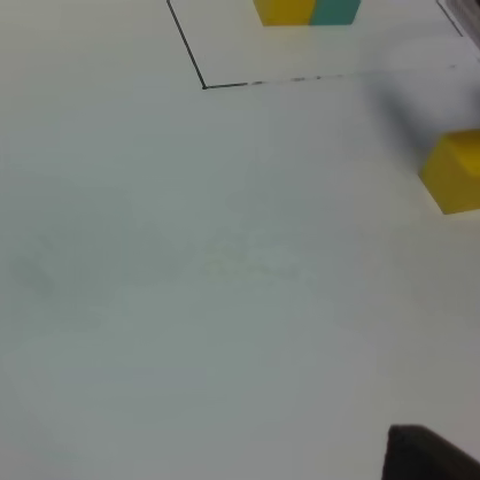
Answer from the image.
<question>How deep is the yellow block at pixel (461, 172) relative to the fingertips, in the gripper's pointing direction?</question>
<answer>0.328 m.</answer>
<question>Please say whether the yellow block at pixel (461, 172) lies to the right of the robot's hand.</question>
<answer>Yep.</answer>
